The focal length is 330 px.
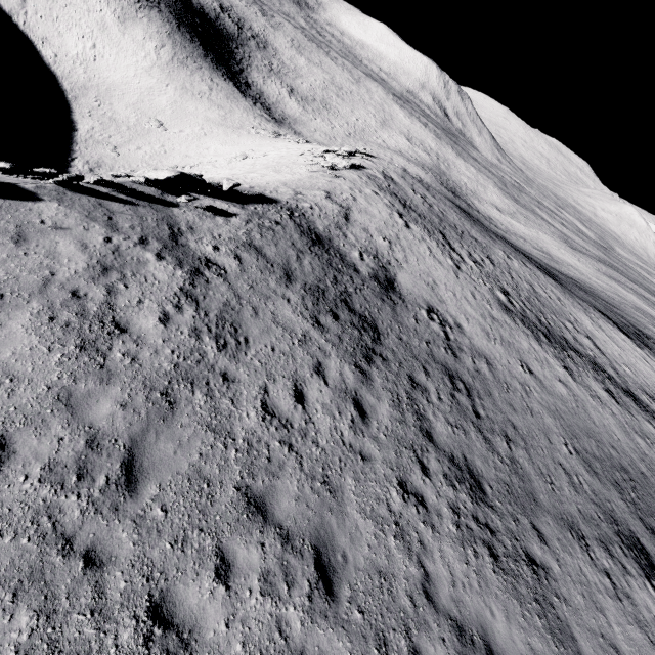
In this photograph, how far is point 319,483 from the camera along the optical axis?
7562 mm

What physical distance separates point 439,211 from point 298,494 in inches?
1217

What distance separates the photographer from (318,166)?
30.3 meters

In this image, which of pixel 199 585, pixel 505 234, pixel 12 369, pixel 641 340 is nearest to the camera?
pixel 199 585

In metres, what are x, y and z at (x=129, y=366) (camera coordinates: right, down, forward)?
(-4.41, 0.88, 7.29)

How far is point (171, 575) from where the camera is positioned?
529cm

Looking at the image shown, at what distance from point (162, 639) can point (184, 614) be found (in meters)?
0.37

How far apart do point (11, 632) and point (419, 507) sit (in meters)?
7.68

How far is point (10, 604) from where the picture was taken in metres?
4.35

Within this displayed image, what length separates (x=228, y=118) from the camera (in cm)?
5809

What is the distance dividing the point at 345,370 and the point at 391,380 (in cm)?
185

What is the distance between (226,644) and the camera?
5.04m

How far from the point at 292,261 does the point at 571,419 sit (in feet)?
49.2

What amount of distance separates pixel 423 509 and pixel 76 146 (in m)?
59.0

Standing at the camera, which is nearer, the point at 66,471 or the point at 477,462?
the point at 66,471

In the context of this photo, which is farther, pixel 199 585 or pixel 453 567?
pixel 453 567

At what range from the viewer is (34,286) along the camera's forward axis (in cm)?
761

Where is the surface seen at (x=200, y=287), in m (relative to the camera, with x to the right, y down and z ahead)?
(-3.87, -1.23, 9.95)

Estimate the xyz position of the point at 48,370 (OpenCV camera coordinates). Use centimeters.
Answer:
(-552, 86, 648)

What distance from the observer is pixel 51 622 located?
14.4ft

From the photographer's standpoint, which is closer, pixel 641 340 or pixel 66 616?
pixel 66 616

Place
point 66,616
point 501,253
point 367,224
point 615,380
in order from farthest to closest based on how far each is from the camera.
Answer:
point 501,253 > point 615,380 > point 367,224 > point 66,616

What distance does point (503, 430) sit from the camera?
1237 cm
